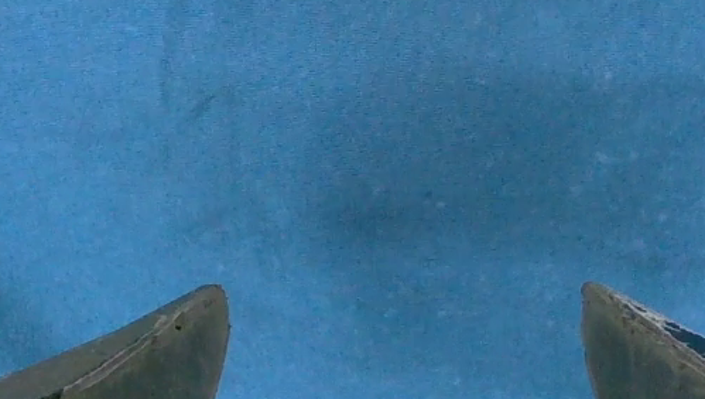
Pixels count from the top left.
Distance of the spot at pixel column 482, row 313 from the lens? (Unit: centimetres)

around 18 centimetres

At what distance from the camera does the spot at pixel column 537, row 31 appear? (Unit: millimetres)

around 160 millimetres

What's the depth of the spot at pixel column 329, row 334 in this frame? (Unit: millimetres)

around 192 millimetres

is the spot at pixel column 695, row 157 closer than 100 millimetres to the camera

no

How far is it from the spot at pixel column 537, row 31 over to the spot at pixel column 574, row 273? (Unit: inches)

around 3 inches

